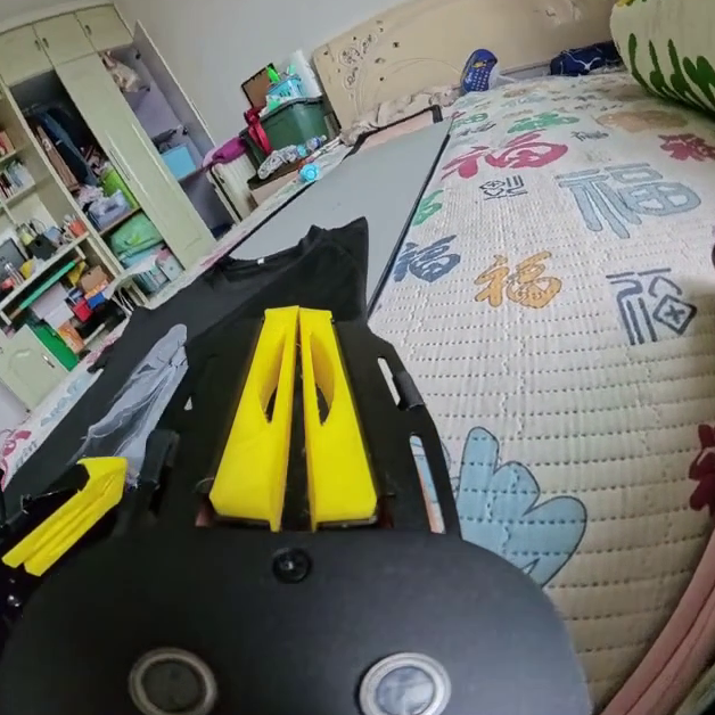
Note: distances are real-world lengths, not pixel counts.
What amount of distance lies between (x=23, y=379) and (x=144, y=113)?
3560 millimetres

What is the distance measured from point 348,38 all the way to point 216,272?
2.860 m

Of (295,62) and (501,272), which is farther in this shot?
(295,62)

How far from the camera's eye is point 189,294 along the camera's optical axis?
0.780 meters

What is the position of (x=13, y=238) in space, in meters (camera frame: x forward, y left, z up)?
(2.010, 3.809, 1.242)

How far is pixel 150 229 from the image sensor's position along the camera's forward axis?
3.009 metres

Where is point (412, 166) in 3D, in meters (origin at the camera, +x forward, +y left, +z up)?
(0.841, -0.184, 0.549)

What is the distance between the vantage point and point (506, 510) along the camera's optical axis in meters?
0.194

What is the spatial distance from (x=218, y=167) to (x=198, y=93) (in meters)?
1.261

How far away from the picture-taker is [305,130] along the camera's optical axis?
7.848 ft

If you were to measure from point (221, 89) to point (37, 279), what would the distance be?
303.8 cm

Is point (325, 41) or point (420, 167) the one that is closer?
point (420, 167)

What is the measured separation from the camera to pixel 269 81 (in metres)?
2.422

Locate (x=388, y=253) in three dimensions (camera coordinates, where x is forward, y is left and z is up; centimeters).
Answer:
(49.1, -5.3, 16.2)

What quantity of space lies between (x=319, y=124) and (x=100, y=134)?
2.556m

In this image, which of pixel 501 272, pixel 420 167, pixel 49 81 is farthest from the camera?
pixel 49 81

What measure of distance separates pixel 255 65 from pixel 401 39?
1.595 m

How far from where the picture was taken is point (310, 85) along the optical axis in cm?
233.7

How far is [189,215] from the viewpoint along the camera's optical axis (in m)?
3.342

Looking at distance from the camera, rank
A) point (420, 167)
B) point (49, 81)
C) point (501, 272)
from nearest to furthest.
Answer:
1. point (501, 272)
2. point (420, 167)
3. point (49, 81)

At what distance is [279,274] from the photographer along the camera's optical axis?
561 millimetres

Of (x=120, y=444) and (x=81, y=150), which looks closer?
(x=120, y=444)

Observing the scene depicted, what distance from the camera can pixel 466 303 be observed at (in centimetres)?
34.9
